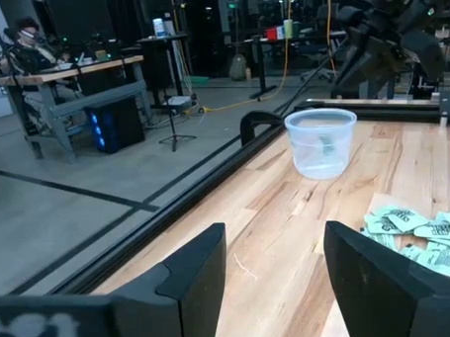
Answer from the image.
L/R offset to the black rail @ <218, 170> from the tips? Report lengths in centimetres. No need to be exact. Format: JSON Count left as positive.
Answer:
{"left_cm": 6}
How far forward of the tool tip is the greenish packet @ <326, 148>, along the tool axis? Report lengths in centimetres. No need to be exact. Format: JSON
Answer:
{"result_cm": 35}
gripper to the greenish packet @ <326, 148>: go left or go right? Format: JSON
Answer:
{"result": "right"}
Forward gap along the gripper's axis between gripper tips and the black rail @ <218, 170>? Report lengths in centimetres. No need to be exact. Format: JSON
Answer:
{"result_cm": 40}
